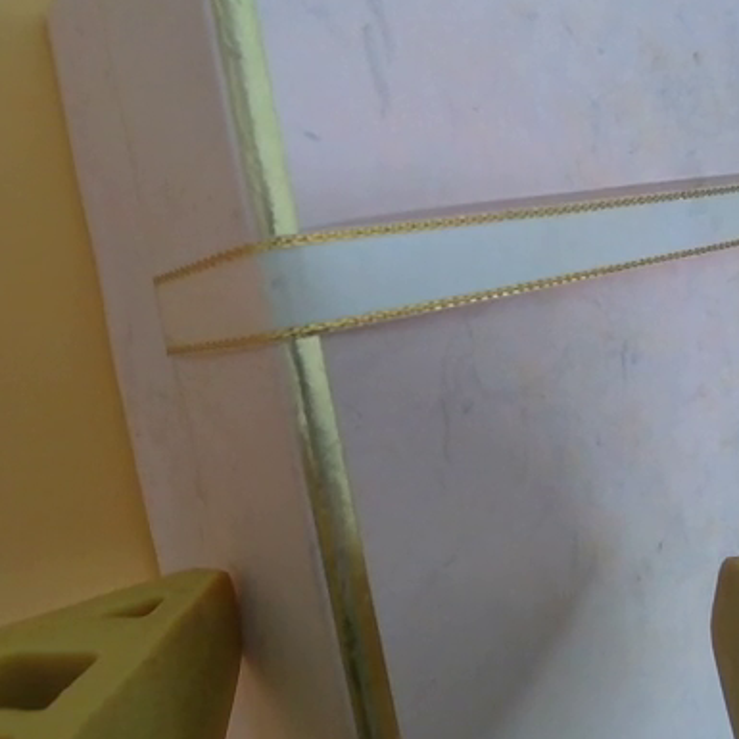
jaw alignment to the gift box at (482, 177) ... right by 1 mm, up by 47 mm
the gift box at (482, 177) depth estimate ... 92 mm
